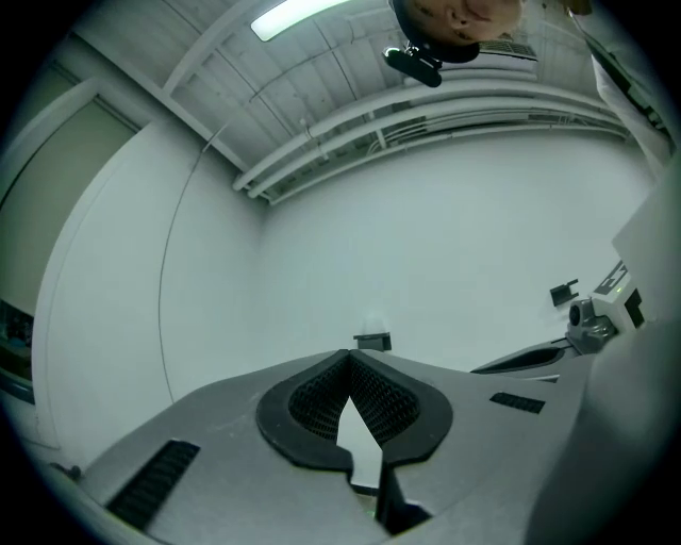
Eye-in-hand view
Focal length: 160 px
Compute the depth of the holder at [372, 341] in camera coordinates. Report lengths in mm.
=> 739 mm
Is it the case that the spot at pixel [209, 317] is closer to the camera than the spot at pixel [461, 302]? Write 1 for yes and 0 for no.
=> 0
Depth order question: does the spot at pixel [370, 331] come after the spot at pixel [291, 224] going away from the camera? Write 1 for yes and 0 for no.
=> 0
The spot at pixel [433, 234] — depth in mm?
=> 888 mm
